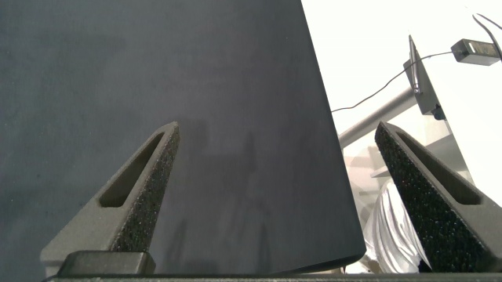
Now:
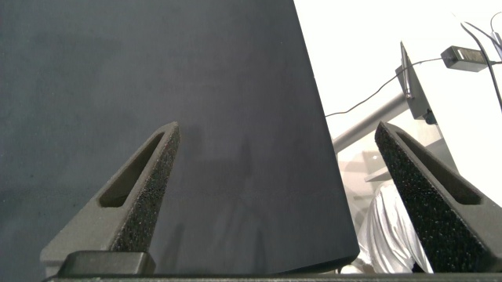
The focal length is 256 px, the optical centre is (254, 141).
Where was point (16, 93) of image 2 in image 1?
[21, 92]
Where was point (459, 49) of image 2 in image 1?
[470, 42]
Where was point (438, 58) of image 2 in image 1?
[448, 51]
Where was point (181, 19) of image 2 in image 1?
[185, 15]
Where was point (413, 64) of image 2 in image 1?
[422, 58]
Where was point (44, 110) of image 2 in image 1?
[49, 109]
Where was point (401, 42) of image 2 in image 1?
[410, 36]
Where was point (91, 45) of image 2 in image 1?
[95, 43]
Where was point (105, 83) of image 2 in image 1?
[109, 81]
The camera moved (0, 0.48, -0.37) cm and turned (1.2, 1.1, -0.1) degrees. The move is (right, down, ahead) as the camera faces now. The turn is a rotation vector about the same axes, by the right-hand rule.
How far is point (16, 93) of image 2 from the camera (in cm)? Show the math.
Same point in image 1: (21, 92)
Lens distortion: small
With the camera's turn undone = (21, 92) rotated by (-1.2, -1.1, 0.1) degrees = (13, 96)
Parallax in x = 13 − 16 = -3 px, too small to triangulate
Depth ≈ 32.0 cm
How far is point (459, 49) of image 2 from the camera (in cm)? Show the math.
Same point in image 1: (470, 42)
Lens distortion: small
With the camera's turn undone = (470, 42) rotated by (-1.2, -1.1, 0.1) degrees = (460, 50)
Parallax in x = 460 − 459 = 1 px, too small to triangulate
Depth ≈ 65.0 cm
